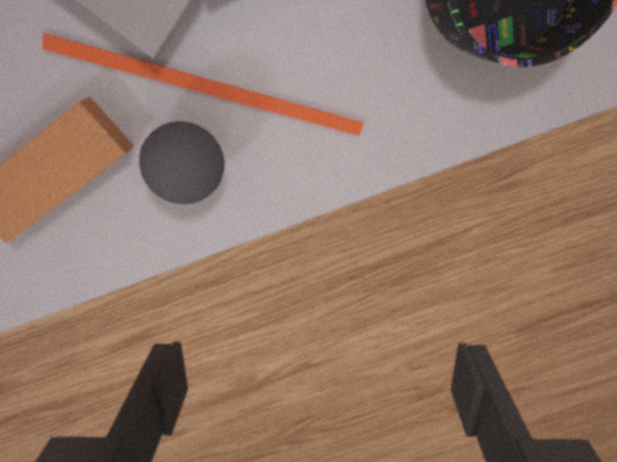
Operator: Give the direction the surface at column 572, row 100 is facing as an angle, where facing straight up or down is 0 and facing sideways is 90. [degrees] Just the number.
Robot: 0
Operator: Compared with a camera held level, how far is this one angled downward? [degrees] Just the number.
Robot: 64
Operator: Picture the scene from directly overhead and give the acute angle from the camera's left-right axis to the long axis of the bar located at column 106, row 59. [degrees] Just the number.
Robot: 16
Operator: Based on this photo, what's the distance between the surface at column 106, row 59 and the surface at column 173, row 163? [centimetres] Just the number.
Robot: 10.6
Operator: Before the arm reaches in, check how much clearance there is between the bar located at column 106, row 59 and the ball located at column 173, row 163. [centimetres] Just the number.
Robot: 2.8
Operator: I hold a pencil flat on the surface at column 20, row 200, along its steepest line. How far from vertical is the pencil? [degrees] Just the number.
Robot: 90
